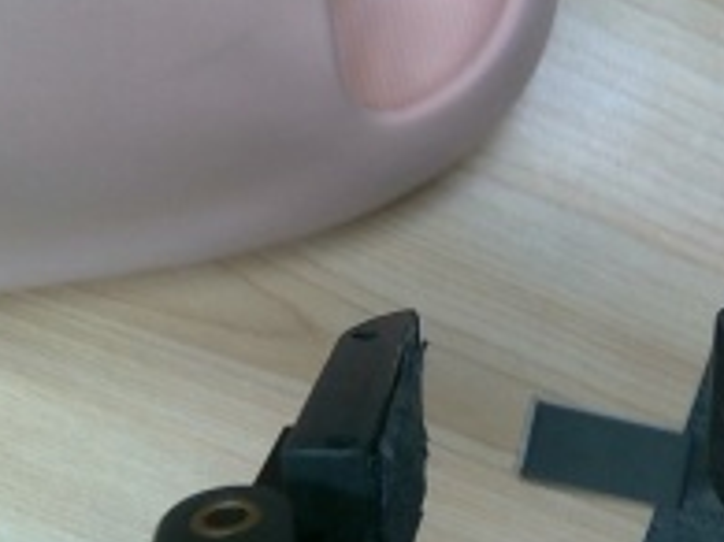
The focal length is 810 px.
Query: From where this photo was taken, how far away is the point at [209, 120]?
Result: It's 164mm away.
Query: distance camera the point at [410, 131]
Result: The camera is 183mm from the point at [410, 131].
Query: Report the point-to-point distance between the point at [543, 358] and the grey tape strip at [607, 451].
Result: It comes to 30mm.
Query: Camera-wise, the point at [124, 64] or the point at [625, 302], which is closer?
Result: The closer one is the point at [124, 64].
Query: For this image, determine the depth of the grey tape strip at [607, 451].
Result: It's about 203mm away.
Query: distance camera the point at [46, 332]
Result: 208mm.
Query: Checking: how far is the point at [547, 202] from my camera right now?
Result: It's roughly 214mm from the lens.
